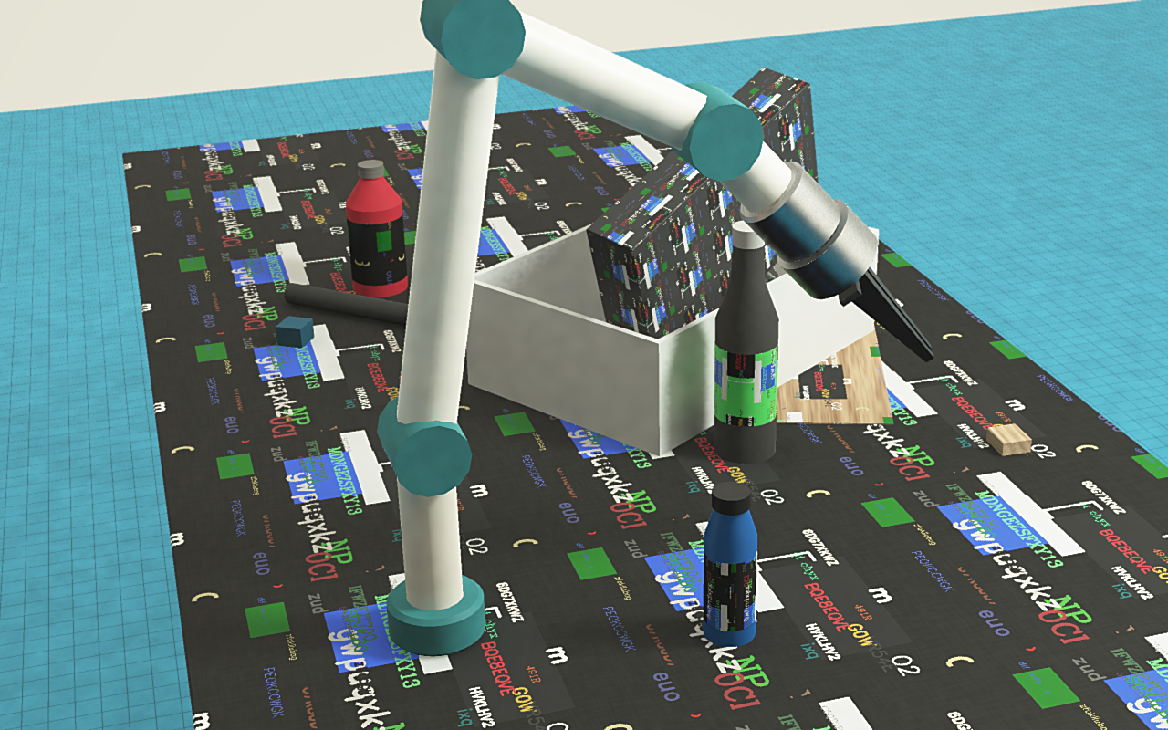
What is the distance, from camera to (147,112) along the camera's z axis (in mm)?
5764

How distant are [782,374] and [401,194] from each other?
0.780m

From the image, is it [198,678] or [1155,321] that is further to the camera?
[1155,321]

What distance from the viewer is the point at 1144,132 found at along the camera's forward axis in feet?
17.372

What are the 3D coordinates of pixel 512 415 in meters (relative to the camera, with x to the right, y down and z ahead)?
(-0.073, 0.052, 1.724)

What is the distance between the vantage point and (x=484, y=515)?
1543 mm

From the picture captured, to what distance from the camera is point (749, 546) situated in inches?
51.62

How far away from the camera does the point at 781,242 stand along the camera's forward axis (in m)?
1.319

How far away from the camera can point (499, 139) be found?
2.567m

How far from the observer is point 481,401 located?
1.756m

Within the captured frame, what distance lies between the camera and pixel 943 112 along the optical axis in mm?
5540

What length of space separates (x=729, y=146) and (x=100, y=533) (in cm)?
226.0

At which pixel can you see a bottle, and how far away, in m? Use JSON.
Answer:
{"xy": [376, 234], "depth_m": 1.982}

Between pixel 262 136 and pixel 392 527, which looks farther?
pixel 262 136

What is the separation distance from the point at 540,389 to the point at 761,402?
0.244 metres

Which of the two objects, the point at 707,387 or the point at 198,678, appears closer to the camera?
the point at 198,678

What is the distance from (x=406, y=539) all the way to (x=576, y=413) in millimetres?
404

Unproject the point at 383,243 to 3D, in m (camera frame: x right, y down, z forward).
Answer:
(-0.235, -0.143, 1.988)
